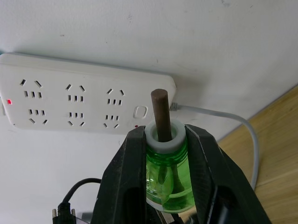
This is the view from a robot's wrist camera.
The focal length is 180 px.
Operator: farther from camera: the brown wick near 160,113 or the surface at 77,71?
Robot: surface at 77,71
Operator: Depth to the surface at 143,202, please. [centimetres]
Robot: 6.4
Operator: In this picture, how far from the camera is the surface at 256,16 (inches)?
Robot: 6.9
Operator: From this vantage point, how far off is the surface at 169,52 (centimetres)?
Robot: 20.1
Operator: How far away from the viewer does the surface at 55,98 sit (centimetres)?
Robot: 20.1
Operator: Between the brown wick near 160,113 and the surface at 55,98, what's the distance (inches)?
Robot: 6.3
